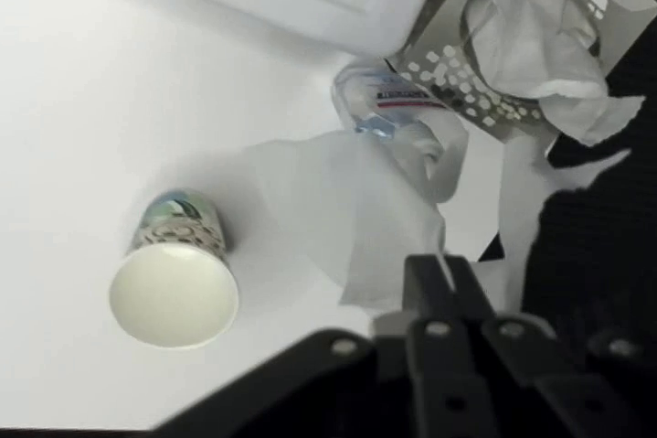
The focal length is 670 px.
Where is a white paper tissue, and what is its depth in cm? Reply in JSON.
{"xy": [532, 31], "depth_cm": 36.7}
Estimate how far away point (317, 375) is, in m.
0.111
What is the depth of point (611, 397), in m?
0.099
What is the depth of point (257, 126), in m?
0.517
